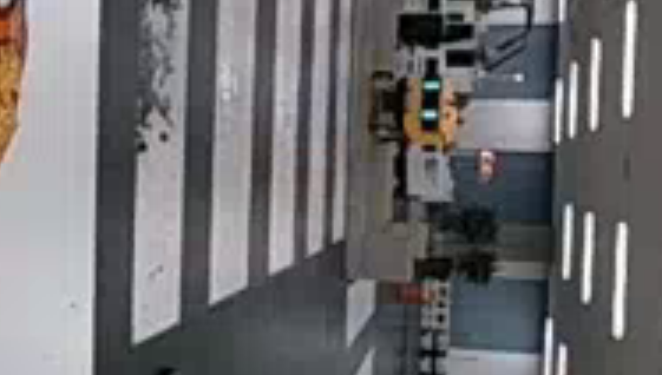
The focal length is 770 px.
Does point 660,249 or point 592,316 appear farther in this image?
point 592,316

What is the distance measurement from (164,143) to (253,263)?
1.286m

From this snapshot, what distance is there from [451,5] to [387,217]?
312.1cm

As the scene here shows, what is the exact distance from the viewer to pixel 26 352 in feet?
1.705

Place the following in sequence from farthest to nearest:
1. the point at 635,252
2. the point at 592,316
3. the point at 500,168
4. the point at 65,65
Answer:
the point at 500,168 → the point at 592,316 → the point at 635,252 → the point at 65,65

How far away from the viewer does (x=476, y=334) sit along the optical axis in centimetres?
1239.4

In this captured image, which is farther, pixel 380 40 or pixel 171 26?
pixel 380 40

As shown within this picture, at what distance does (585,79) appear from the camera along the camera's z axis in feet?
36.172

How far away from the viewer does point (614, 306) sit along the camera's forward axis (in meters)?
8.521

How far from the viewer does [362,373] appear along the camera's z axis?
7975 mm

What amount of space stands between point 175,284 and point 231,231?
67.5 centimetres

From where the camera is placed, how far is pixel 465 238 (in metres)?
12.206

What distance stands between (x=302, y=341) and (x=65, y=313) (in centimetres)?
453.2

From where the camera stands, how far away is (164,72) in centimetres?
260.5

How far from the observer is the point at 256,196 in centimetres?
379.5

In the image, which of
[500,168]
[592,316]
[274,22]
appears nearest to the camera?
[274,22]

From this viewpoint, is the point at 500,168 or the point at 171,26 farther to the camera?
the point at 500,168

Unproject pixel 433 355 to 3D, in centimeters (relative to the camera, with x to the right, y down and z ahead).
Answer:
(166.0, 274.6, 1265.8)

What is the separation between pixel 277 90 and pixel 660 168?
14.016 ft

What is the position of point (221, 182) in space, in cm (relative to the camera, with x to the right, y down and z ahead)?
(-46.8, -2.3, 325.1)

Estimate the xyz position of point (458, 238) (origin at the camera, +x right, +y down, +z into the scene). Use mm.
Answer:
(1993, 807, 12235)

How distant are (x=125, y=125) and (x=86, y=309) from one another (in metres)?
1.807

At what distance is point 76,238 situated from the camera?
58.4 centimetres
